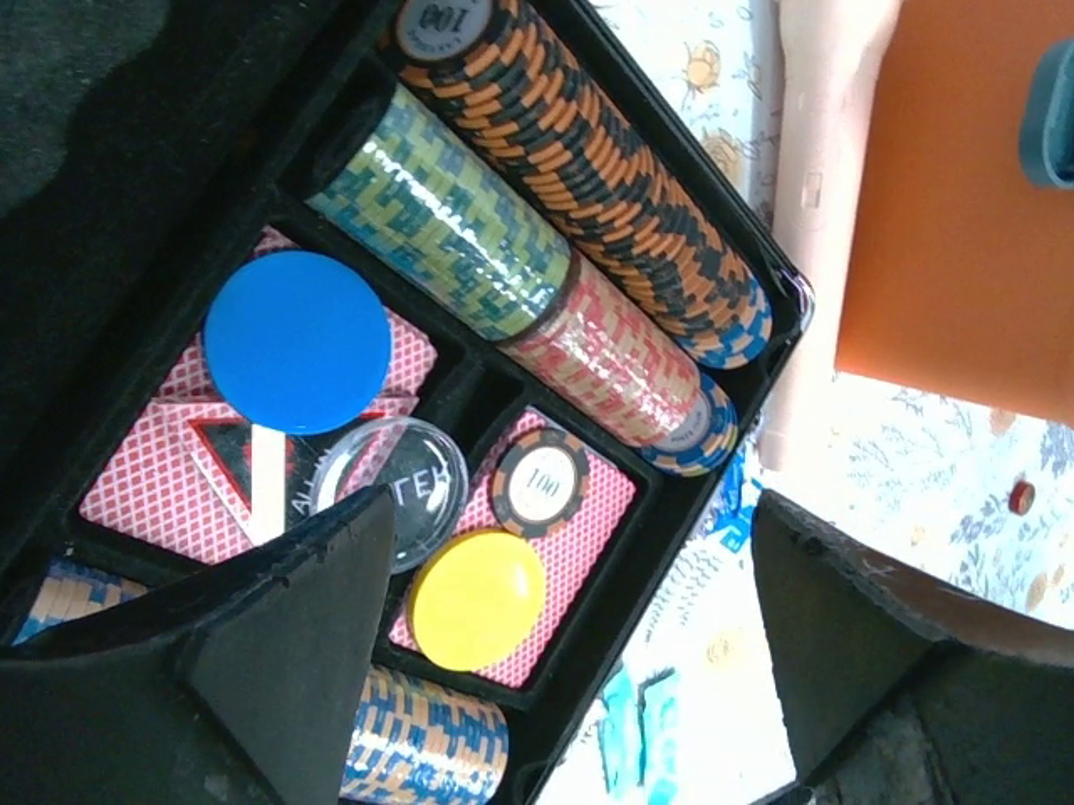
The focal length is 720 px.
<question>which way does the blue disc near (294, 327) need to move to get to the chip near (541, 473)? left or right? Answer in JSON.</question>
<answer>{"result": "right"}</answer>
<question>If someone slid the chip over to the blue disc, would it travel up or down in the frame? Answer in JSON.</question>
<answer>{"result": "up"}</answer>
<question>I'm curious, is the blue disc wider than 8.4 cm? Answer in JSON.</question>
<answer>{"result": false}</answer>
